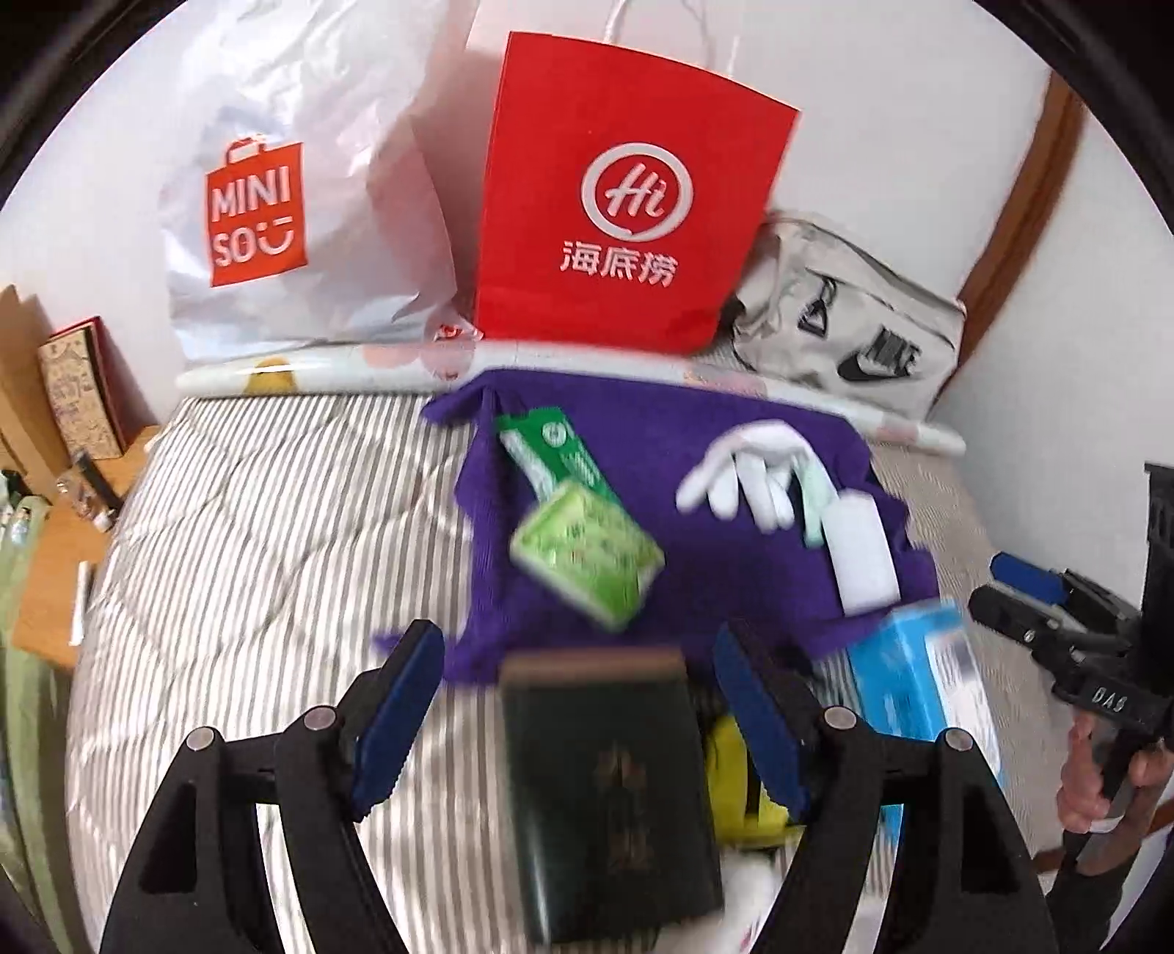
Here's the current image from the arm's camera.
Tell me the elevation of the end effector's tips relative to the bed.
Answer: 4.3 inches
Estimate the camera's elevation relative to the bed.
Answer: 9.2 inches
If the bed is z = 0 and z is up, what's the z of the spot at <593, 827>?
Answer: 2.5 inches
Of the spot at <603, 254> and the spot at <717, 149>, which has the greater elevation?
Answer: the spot at <717, 149>
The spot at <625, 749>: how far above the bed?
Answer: 2.5 inches
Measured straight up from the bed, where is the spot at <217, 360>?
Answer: 1.4 inches
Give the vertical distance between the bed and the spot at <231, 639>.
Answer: 0.0 inches
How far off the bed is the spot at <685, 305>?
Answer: 2.6 inches
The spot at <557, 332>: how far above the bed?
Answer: 0.7 inches
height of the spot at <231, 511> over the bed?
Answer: 0.0 inches
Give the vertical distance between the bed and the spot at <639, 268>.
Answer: 3.6 inches
